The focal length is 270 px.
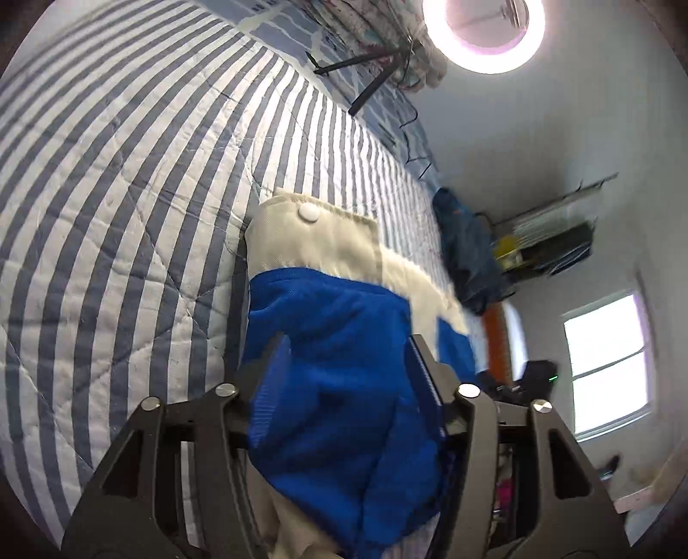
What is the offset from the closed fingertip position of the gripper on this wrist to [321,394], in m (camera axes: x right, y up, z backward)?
(-0.014, -0.034, -0.010)

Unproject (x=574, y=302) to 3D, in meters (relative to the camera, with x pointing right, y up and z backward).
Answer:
(3.057, -0.388, -2.577)

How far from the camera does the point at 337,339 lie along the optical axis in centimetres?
15.6

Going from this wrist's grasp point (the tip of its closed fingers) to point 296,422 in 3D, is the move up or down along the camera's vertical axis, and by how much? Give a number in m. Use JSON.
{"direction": "down", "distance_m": 0.049}

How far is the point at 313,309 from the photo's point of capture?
0.498ft

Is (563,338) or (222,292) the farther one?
(563,338)

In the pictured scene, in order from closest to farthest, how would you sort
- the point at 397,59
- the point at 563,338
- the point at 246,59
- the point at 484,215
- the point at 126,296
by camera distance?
the point at 126,296 < the point at 246,59 < the point at 397,59 < the point at 484,215 < the point at 563,338

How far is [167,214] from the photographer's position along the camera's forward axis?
0.411ft

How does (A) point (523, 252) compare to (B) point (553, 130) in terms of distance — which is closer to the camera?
(B) point (553, 130)

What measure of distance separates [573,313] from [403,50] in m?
3.830

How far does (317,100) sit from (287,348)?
0.360 m

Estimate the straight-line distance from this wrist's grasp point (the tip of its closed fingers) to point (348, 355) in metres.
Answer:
0.029

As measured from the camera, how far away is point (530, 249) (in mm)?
2298

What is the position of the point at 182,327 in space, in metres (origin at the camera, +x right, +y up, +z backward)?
(-0.086, -0.028, -0.119)

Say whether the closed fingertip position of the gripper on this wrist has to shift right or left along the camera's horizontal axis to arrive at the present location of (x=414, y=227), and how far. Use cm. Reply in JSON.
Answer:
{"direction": "right", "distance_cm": 12.1}

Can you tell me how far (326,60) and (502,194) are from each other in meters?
2.168

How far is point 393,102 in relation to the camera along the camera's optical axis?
2.775ft

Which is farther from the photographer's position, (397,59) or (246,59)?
(397,59)

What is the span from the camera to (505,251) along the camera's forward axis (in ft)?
7.129

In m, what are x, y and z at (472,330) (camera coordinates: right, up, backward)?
(0.296, -0.133, -0.564)

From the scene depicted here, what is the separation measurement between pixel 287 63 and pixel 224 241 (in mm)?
322

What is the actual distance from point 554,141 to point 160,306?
2.420 metres

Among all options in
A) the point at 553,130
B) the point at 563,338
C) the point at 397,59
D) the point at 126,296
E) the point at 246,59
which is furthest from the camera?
the point at 563,338

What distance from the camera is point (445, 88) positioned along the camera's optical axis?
49.20 inches

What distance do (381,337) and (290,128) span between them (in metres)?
0.231

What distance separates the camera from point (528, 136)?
4.764ft

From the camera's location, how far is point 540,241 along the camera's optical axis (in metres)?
2.043
